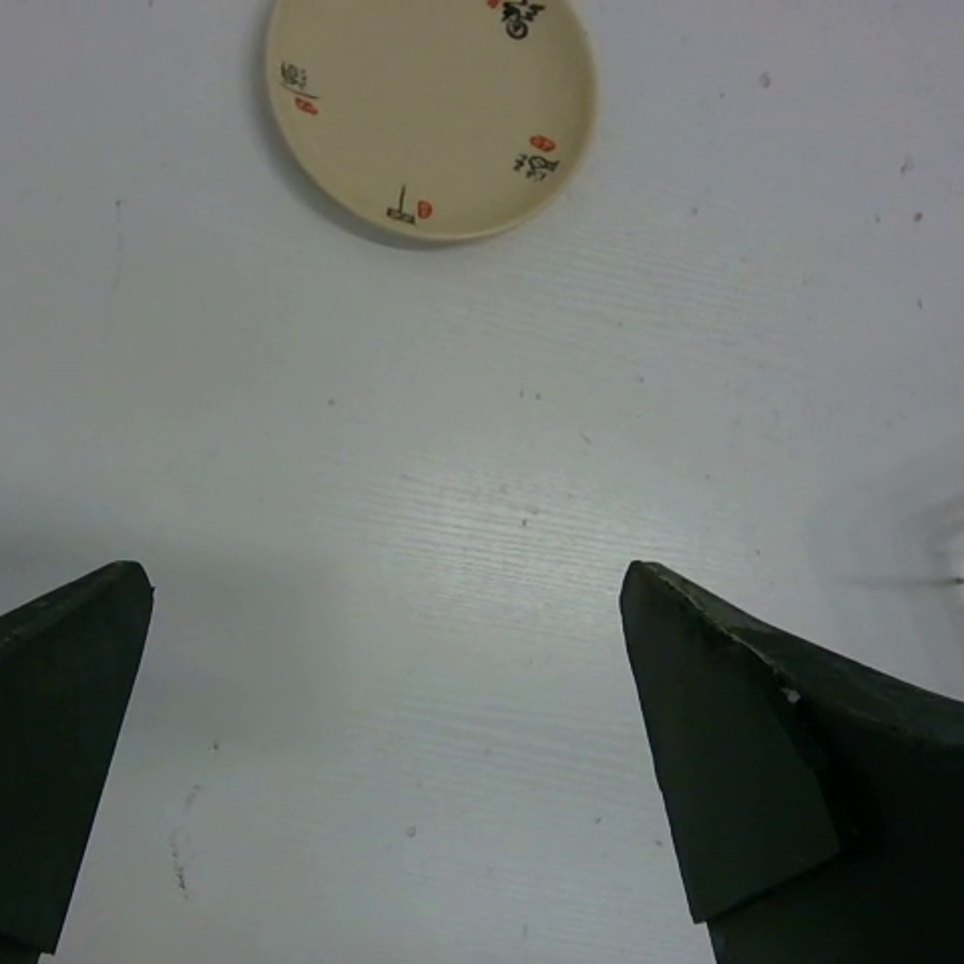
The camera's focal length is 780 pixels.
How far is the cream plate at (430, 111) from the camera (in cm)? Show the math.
True span ≈ 14.7 cm
Edge pixels: (276, 121), (595, 121)
Span in the image = 595 − 276 = 319 px
Depth = focal length × true span / span in the image = 780 × 14.7 / 319 = 35.9 cm
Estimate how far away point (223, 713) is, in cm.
31.6
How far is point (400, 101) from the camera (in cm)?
34.6
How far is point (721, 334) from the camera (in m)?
0.372
